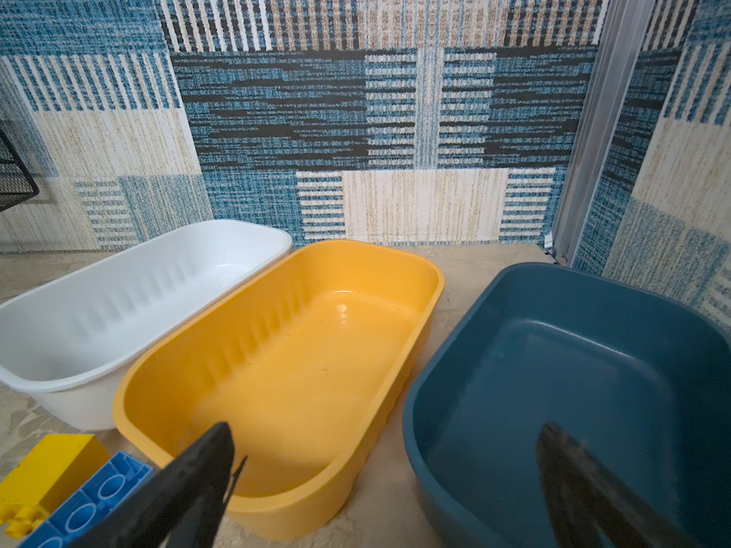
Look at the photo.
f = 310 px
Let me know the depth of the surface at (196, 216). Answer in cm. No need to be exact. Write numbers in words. Fifty-one centimetres.
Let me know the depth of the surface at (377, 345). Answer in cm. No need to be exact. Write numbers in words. Thirty centimetres.
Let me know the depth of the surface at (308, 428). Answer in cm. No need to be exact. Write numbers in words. Twenty-four centimetres.
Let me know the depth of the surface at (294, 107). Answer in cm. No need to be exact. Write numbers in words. Forty-three centimetres.
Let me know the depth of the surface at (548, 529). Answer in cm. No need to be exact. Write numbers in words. Seventeen centimetres.
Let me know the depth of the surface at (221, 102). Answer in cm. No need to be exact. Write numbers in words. Forty-three centimetres.
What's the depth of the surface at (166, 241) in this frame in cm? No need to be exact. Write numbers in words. Thirty-nine centimetres.
